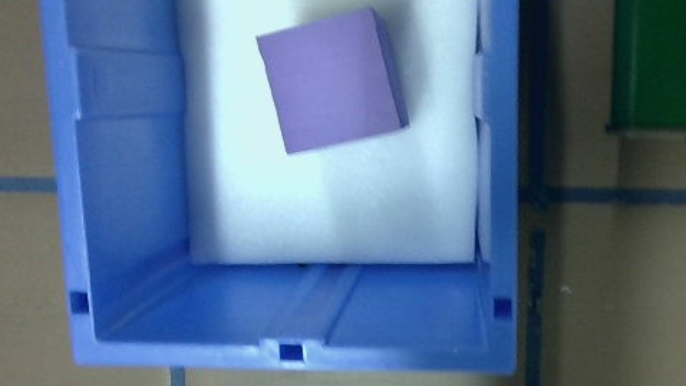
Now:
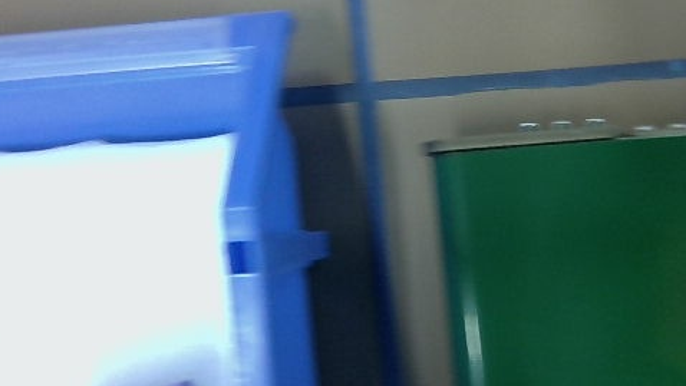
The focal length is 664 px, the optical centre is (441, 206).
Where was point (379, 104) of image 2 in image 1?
out of view
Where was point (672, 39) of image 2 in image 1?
out of view
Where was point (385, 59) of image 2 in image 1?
out of view
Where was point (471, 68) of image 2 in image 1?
out of view
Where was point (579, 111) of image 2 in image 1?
out of view
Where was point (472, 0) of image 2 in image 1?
out of view
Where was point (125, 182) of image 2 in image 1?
out of view
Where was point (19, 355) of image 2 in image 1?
out of view
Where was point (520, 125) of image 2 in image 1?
out of view
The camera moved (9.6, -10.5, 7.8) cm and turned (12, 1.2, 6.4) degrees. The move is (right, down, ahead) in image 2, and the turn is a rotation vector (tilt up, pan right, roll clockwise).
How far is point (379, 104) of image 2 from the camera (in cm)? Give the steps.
Same point in image 1: out of view, so can't triangulate
Estimated depth: about 34.7 cm
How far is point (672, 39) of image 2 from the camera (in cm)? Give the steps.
Same point in image 1: out of view, so can't triangulate
Estimated depth: about 34.7 cm
